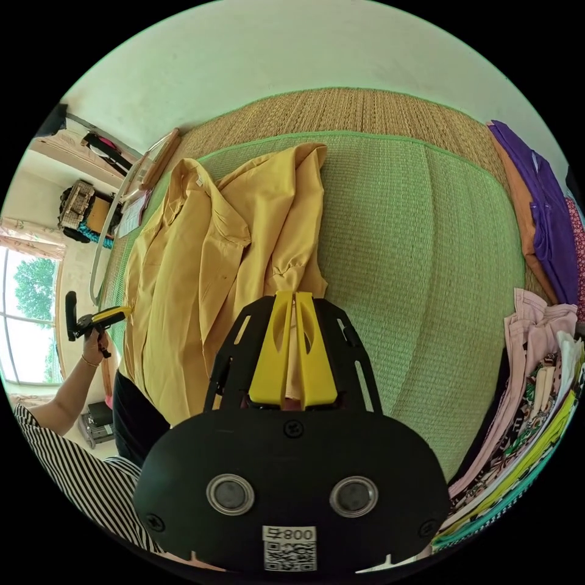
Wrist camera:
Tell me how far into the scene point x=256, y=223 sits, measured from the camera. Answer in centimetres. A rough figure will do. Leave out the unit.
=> 26
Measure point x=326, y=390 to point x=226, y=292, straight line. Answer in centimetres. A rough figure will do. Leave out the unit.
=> 23
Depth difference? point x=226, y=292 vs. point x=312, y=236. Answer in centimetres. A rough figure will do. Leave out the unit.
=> 4
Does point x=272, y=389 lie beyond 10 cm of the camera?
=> no
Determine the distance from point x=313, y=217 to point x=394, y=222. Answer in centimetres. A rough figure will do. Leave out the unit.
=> 12
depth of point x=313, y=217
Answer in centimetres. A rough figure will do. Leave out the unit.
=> 23
